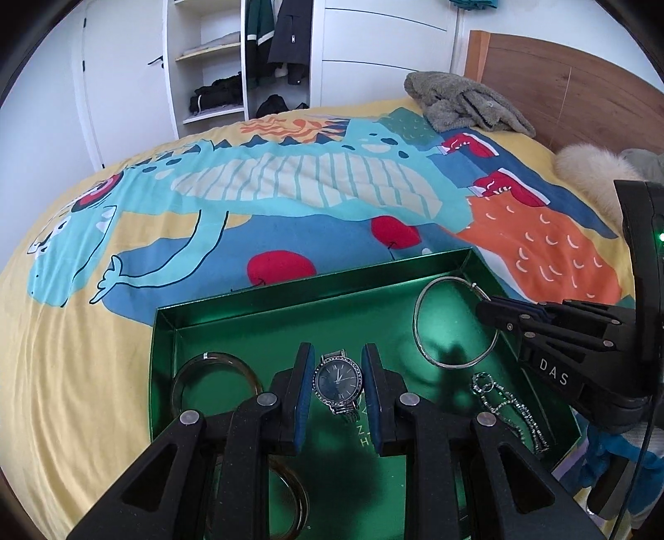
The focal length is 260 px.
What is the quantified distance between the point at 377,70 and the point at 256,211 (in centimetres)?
116.2

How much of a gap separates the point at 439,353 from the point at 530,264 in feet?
0.57

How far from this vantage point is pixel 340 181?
1.166 feet

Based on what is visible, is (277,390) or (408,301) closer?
(277,390)

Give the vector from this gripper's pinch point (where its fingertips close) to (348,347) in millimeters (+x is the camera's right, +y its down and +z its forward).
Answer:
(8, 16, 66)

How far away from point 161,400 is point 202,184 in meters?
0.35

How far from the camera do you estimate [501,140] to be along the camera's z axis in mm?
419

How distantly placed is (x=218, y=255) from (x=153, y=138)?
4.924ft

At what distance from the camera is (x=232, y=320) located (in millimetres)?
203

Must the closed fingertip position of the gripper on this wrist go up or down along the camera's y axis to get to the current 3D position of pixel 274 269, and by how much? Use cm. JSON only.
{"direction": "up", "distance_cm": 4.8}

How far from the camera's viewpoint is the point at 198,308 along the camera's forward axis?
0.600 feet

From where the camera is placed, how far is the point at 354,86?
3.189 feet

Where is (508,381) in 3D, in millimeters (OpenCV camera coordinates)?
(149, 86, 175)

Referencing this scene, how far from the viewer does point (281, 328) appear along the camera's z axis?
203 mm

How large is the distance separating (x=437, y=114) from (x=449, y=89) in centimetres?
8.1

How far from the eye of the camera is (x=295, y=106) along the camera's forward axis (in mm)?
1241

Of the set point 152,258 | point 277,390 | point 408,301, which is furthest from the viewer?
point 152,258

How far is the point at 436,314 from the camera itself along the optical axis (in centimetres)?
22.0

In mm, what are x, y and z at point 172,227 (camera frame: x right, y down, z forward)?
(-223, -75, 288)

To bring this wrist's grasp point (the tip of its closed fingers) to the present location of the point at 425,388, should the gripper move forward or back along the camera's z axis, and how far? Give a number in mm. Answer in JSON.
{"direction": "forward", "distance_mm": 46}

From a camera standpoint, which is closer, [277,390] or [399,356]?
[277,390]

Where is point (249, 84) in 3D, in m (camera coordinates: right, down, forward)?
(-0.447, -1.002, 0.945)

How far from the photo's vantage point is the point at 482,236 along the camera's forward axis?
0.28 metres

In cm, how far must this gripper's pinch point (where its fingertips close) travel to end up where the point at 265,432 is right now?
6.7

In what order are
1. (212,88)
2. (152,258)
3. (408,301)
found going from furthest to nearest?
(212,88), (152,258), (408,301)

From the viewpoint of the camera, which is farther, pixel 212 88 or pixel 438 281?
pixel 212 88

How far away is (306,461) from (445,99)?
2.337 feet
